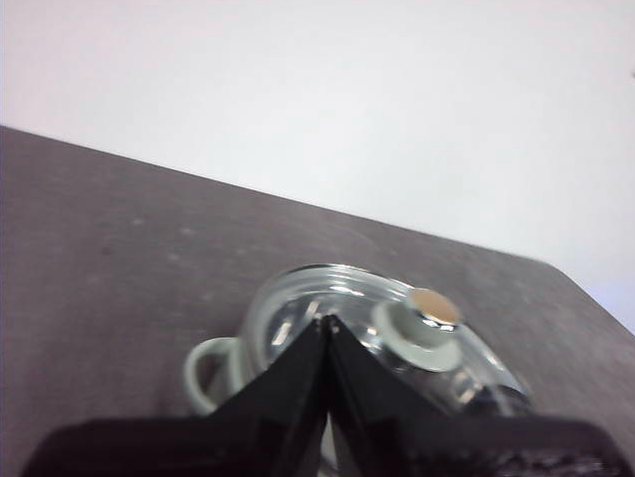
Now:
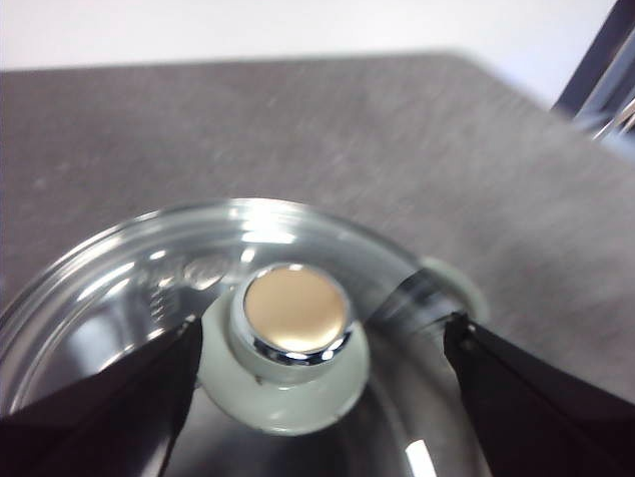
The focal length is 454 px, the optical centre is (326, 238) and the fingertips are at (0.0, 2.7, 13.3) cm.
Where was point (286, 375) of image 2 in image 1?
[423, 334]
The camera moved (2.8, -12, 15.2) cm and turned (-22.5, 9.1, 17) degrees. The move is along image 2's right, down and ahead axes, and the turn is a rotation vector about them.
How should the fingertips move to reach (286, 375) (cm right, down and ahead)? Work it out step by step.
In image 1: (423, 334)
Lens distortion: small
Corrected for the turn = (423, 334) rotated by (22.5, -9.1, -17) degrees = (347, 134)
Disparity in y = 134 - 375 = -241 px
Pixels from centre = 134 - 238 = -104 px
Depth = (focal length * move down - pixels from centre * move ahead) / disparity = (454 * (-12) - (-104) * 15.2) / (-241) = (-5448 - (-1580.8)) / (-241) = -3867.2 / (-241) = 16.0 cm
Right of the camera = (x - centre x) * depth / focal length = (286 - 326) * 16.0 / 454 = -1.4 cm
Down from the camera = (y - centre y) * depth / focal length = (375 - 238) * 16.0 / 454 = 4.8 cm
From the fingertips = (right, down, depth) - fingertips = (-1.4, 4.8, 16.0) - (0.0, 2.7, 13.3) = (-1.4, 2.1, 2.7) cm
Between the fingers? no
